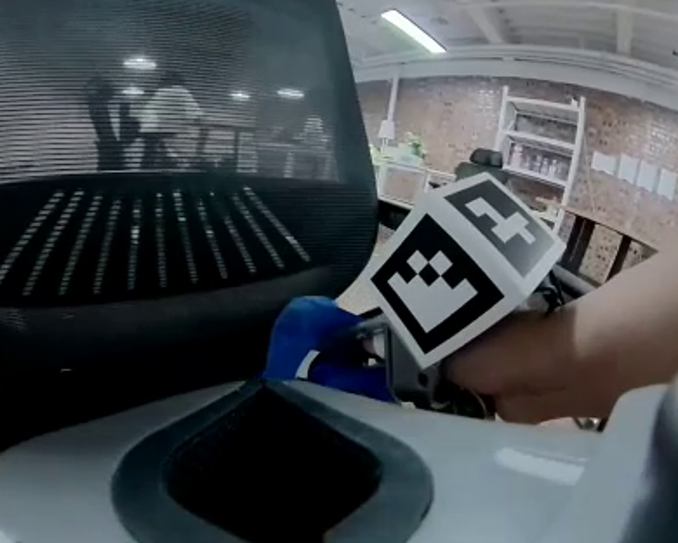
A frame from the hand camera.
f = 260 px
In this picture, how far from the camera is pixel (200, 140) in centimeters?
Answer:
about 20.4 cm
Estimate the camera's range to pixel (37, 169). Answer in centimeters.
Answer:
about 10.8 cm
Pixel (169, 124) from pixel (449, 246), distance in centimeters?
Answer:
about 24.0 cm
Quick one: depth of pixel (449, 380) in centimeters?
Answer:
about 13.9 cm
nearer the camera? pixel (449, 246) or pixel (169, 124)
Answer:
pixel (449, 246)
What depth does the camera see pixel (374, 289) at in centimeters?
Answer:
about 15.1 cm
